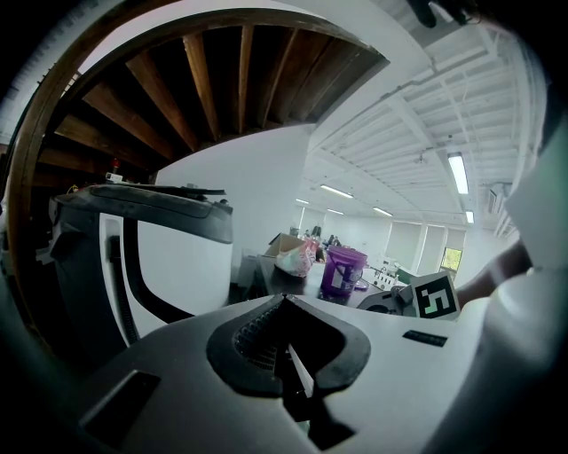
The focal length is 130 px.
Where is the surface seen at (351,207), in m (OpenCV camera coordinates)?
(2.753, -0.847, 4.966)

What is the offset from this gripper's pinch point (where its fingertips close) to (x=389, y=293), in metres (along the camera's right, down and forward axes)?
(0.178, 0.059, 0.075)

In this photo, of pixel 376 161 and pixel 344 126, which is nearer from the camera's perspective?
pixel 344 126

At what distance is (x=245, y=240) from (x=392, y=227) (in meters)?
5.82

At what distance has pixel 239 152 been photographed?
1.39 metres

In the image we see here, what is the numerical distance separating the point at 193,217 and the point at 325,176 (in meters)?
3.75

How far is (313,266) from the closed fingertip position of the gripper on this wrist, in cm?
71.8

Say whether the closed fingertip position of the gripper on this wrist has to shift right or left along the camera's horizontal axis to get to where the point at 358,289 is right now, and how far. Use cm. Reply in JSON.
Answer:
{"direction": "right", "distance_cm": 33.8}

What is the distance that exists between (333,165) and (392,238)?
4.32m

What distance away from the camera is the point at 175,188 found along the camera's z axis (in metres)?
0.36

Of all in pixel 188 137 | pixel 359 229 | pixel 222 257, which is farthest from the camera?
pixel 359 229

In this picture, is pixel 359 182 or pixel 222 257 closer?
pixel 222 257

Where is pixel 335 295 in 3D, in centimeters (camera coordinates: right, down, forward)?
(19.6, 25.1, 45.4)

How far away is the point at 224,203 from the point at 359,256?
0.58m

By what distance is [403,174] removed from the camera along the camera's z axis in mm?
2161

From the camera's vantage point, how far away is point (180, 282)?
11.43 inches

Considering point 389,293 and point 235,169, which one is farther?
point 235,169

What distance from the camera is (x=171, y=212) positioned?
27.6 cm

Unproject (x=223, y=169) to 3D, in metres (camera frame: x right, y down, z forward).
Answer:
(-0.672, -0.672, 1.370)

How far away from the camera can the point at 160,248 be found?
0.25 meters

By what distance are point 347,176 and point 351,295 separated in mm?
3325

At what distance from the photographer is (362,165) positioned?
2506 millimetres

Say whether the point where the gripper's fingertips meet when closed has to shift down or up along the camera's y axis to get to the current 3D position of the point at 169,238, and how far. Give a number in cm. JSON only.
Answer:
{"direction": "up", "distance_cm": 3.0}

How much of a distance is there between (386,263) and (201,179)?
612.1 centimetres

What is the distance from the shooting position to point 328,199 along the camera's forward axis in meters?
4.74

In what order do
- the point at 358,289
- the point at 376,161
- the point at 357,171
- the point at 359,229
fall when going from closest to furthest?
the point at 358,289
the point at 376,161
the point at 357,171
the point at 359,229

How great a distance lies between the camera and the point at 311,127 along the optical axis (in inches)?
63.17
